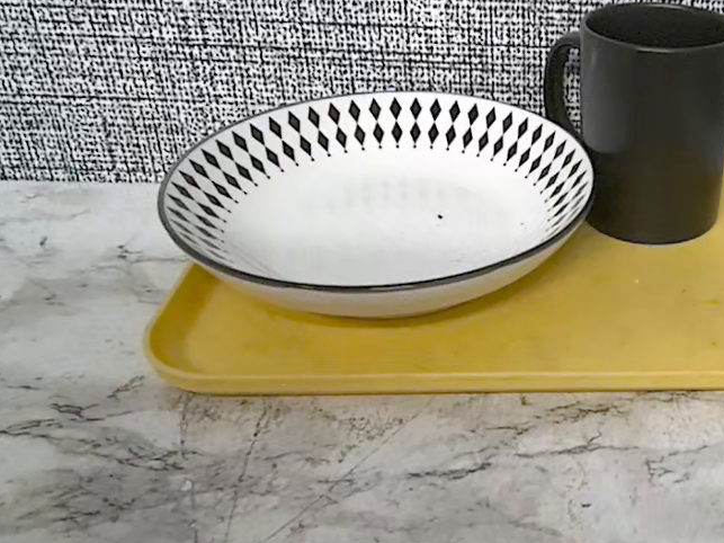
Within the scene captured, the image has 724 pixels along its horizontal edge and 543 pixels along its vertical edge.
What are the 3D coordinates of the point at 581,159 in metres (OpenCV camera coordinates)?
(0.117, -0.057, 0.397)

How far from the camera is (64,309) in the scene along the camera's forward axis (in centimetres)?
42.3

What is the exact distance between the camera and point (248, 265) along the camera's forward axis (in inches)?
15.82

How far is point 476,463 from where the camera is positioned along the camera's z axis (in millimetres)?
284

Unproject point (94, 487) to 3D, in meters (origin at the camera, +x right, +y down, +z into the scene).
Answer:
(-0.091, 0.075, 0.312)

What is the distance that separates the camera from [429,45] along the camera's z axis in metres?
0.495

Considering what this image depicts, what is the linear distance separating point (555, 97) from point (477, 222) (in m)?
0.103

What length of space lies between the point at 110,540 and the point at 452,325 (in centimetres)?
15.4

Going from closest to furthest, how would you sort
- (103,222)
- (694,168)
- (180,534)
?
(180,534)
(694,168)
(103,222)

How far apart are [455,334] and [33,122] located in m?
0.349

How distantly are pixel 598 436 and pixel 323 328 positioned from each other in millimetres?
140

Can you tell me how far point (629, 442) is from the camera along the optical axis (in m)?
0.278

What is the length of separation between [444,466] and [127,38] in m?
0.359

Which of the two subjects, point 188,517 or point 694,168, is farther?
point 694,168

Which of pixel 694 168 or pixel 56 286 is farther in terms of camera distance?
pixel 56 286

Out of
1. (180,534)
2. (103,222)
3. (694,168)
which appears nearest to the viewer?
(180,534)

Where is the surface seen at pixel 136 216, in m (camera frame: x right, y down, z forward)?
(-0.118, -0.025, 0.498)

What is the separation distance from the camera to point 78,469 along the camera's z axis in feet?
1.055

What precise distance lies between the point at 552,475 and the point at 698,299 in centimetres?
13.6

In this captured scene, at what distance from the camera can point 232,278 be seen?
35.3 cm

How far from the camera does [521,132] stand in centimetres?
44.8

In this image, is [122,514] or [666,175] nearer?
[122,514]

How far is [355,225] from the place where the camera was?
0.437 metres
